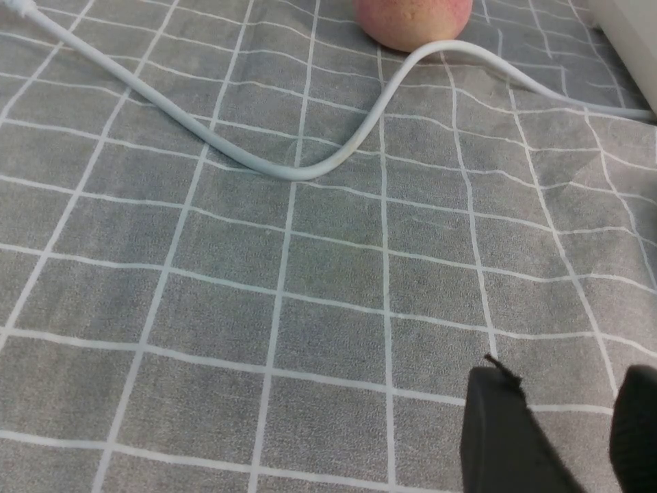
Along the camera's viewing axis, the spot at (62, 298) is 21.8 centimeters out.
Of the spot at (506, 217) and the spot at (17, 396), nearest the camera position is the spot at (17, 396).
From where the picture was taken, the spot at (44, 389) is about 19.3 centimeters away.
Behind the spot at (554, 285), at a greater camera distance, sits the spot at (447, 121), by 8.1 centimeters.
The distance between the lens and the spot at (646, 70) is 43.9 centimeters.
